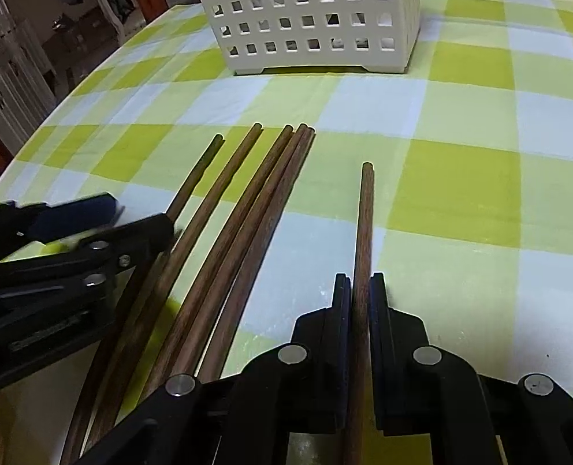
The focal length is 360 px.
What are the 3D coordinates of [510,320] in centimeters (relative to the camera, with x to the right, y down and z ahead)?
(7.8, 3.4, 10.7)

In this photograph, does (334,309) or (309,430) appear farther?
(334,309)

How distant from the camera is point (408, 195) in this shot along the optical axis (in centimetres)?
15.1

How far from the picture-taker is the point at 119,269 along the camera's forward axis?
136 millimetres

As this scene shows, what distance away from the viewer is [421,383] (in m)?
0.070

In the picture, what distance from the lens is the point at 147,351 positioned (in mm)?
147

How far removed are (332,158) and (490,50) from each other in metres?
0.151

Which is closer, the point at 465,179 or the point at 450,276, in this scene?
the point at 450,276

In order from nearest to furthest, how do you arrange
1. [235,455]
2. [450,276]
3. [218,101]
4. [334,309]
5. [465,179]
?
[235,455] → [334,309] → [450,276] → [465,179] → [218,101]

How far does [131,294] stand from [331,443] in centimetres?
11.6

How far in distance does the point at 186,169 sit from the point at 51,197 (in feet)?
0.487

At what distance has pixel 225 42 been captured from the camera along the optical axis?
23.7 centimetres

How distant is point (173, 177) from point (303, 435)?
161 mm

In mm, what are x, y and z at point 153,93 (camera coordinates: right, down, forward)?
(-127, -122, 296)

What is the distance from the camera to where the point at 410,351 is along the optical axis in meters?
0.079

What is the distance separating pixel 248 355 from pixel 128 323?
0.221 ft

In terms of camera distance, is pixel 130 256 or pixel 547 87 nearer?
pixel 130 256

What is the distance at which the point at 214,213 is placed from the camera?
181mm

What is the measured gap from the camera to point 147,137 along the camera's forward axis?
0.250 meters

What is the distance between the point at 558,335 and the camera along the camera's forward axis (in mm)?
96

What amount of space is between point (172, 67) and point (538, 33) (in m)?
0.340

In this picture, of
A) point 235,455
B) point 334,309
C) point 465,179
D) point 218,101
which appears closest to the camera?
point 235,455

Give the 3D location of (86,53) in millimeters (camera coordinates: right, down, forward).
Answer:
(-2701, -2149, 3652)
